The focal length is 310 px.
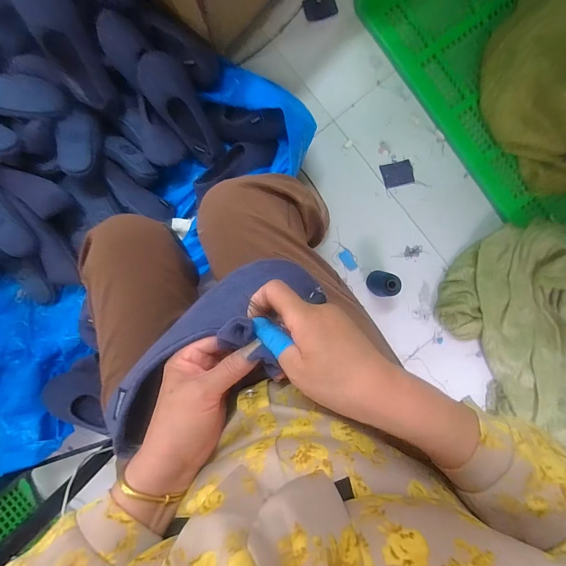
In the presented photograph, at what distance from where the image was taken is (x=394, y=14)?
800 mm

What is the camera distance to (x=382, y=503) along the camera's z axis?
0.626 ft

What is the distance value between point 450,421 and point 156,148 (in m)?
0.81

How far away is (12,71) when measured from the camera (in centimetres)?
67.5

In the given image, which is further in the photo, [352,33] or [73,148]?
[352,33]

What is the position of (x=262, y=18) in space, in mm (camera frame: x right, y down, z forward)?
(-51, -673, 797)

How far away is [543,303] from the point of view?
30.78 inches

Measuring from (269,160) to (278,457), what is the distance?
2.190ft

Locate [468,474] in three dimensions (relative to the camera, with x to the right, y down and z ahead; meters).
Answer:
(0.130, 0.134, 0.219)

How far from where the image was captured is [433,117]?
813 mm

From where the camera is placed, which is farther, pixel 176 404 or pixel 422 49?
pixel 422 49

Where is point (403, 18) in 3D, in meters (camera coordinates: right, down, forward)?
(0.310, -0.677, 0.802)

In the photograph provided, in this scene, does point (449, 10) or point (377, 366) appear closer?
point (377, 366)

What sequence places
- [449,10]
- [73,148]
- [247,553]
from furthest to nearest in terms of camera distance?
[449,10], [73,148], [247,553]

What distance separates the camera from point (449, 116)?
80.4 cm

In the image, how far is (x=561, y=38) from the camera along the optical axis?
64.9cm

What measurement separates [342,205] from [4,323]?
0.94 metres

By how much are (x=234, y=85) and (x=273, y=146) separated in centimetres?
15.8

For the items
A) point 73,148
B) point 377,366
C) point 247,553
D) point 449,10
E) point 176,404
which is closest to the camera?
point 247,553

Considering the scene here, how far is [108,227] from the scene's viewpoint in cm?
37.5

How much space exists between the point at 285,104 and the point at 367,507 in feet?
2.08

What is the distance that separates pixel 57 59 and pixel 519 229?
1131 millimetres

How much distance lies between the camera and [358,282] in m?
0.82
